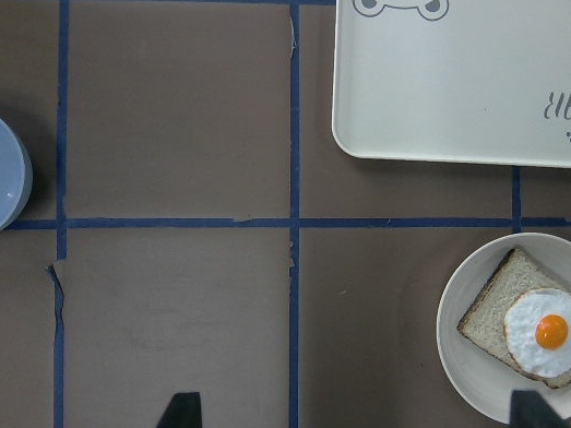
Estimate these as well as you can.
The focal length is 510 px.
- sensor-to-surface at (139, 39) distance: 542 millimeters
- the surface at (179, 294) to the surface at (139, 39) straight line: 269 millimeters
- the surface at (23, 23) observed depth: 542 millimeters
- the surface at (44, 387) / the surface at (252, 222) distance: 270 millimeters
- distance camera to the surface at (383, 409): 525 millimeters
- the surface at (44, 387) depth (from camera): 525 millimeters
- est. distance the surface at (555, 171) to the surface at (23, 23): 584 millimeters
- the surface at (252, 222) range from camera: 534 millimeters
